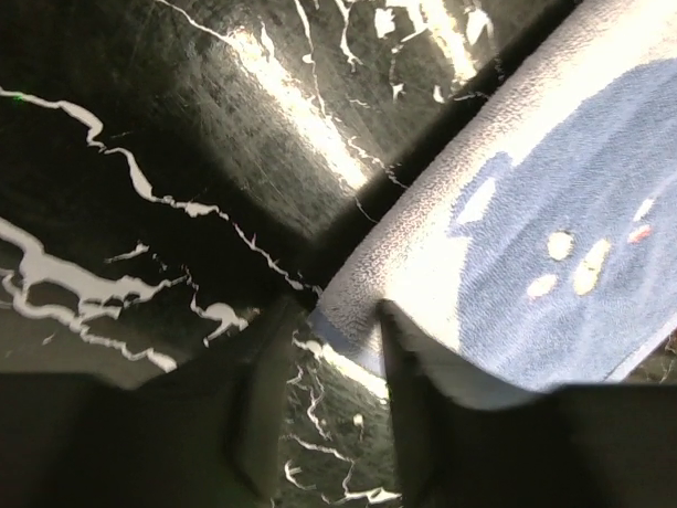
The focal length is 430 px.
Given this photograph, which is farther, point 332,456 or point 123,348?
point 332,456

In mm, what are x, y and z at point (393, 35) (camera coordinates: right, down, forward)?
(17, -65, 128)

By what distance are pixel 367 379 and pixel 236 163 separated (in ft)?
0.37

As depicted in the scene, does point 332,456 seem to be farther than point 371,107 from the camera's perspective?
Yes

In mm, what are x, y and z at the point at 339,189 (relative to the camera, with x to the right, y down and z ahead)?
(0, -21, 143)

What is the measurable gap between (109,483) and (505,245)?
0.16m

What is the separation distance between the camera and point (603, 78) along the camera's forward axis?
15.6 cm

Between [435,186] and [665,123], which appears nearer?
[435,186]

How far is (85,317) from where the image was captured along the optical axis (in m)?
0.13

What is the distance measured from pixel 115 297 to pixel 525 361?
19.1cm

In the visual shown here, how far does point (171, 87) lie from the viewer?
0.11 m

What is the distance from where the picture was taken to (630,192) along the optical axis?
192 millimetres

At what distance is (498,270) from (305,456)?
0.12m

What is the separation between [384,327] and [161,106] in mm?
86

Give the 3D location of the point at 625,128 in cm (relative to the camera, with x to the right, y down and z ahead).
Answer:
(11.7, -5.1, 17.2)

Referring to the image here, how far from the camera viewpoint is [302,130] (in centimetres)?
12.9

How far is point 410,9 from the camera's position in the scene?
0.13 m

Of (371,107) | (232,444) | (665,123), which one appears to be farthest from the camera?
(665,123)

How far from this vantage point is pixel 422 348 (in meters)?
0.10

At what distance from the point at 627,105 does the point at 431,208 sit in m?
0.10

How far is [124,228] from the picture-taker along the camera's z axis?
0.396 feet

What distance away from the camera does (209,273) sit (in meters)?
0.14

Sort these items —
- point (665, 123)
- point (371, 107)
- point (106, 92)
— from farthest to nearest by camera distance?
point (665, 123), point (371, 107), point (106, 92)
